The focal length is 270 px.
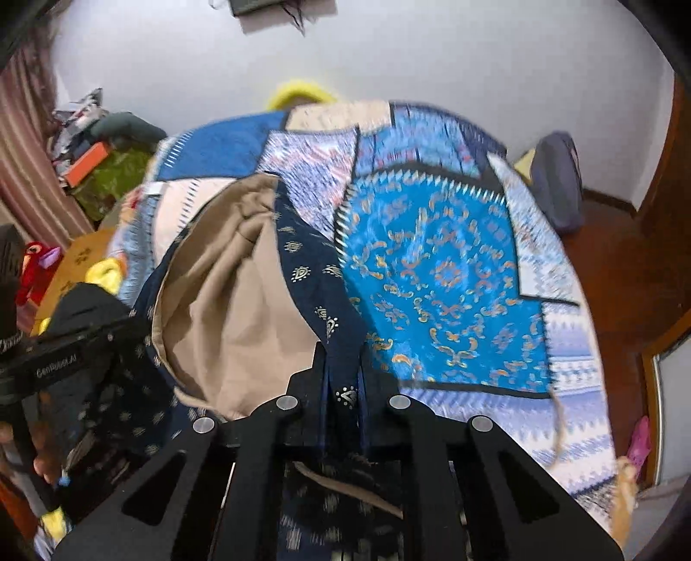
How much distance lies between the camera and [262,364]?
17.3 cm

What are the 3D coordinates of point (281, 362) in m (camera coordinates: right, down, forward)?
(-0.036, 0.051, 0.167)

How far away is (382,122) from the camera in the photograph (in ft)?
1.347

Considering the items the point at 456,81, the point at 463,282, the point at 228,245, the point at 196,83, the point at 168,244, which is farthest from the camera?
the point at 196,83

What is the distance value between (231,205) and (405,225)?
0.194 meters

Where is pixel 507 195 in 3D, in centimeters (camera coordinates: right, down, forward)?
(25.2, -13.3, 31.8)

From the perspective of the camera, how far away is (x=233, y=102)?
1025 millimetres

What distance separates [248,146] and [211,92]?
39.48 inches

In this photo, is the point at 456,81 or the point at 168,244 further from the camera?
the point at 456,81

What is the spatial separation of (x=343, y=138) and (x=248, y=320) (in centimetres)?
38.3

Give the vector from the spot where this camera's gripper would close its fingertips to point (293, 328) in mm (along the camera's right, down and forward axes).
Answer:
(-29, -9, 38)

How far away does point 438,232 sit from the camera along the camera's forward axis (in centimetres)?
29.4

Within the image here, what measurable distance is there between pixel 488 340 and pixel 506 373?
0.041m

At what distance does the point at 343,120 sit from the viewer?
18.01 inches

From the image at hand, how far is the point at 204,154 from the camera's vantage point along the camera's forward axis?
41.8 cm

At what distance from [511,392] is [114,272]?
649 millimetres

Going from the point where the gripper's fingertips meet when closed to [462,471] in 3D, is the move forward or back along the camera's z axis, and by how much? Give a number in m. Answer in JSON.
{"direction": "back", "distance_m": 0.071}

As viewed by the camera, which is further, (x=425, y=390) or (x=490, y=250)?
(x=490, y=250)

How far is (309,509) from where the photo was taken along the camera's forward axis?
94 millimetres

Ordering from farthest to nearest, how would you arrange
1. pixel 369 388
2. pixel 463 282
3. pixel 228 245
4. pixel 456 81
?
1. pixel 456 81
2. pixel 463 282
3. pixel 228 245
4. pixel 369 388

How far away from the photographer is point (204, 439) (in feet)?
0.197

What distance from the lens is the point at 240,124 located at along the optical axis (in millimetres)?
453

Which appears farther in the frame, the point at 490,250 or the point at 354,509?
the point at 490,250

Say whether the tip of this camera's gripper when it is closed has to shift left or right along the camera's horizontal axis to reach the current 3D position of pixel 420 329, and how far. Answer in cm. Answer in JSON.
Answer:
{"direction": "right", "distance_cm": 7.5}

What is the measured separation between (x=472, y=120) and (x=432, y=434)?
131.8cm

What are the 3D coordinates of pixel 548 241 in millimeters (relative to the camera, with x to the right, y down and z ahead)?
(306, -64, 291)

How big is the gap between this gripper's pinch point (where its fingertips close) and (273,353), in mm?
64
